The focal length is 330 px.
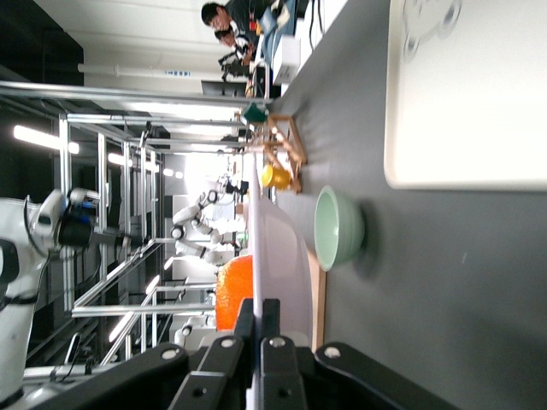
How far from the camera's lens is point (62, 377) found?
4.485 feet

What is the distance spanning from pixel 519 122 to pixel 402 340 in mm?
284

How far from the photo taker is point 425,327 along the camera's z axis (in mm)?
364

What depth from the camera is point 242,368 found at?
11.5 cm

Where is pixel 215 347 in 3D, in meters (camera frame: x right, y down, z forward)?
(-0.021, 0.050, 0.117)

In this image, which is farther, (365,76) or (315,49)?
(315,49)

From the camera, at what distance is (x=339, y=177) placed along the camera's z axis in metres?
0.657

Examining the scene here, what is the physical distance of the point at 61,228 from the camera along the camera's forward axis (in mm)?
702

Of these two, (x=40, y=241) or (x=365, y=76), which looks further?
(x=40, y=241)

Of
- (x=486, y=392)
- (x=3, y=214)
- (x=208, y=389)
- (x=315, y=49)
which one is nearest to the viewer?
(x=208, y=389)

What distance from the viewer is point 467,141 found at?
0.991 ft

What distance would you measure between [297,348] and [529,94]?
25.1 centimetres

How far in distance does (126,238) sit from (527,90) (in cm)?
71.2

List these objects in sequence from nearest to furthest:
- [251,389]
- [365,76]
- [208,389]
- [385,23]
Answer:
[208,389] → [251,389] → [385,23] → [365,76]

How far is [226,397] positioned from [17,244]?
79.1cm

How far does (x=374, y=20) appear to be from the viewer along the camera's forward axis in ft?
1.660

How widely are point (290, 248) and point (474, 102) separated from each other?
23.1 cm

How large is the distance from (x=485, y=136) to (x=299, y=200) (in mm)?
735

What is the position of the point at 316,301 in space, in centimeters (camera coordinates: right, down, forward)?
(9.2, 21.7, 75.5)

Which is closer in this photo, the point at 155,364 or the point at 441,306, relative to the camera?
the point at 155,364

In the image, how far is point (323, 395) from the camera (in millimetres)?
109

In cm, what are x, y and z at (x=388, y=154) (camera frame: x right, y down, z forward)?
(15.0, -6.9, 44.1)

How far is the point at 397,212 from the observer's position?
43.0 centimetres
